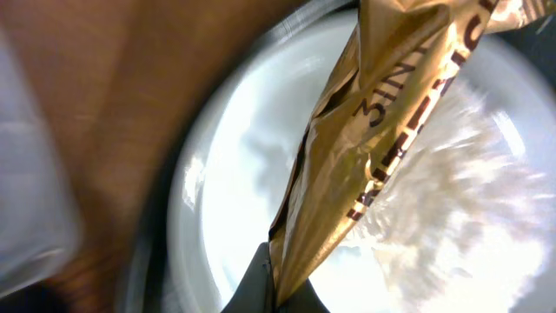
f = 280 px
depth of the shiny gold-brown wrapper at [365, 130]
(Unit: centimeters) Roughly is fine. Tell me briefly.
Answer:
The shiny gold-brown wrapper at [365, 130] appears at a camera distance of 6 centimeters.
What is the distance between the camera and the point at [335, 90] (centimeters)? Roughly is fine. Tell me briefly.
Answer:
From the viewpoint of this photo, the point at [335, 90] is 7 centimeters away.
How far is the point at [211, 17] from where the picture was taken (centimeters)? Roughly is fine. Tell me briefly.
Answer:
The depth of the point at [211, 17] is 14 centimeters.
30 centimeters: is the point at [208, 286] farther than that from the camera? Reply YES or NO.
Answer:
NO
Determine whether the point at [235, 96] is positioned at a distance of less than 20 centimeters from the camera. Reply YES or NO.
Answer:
YES
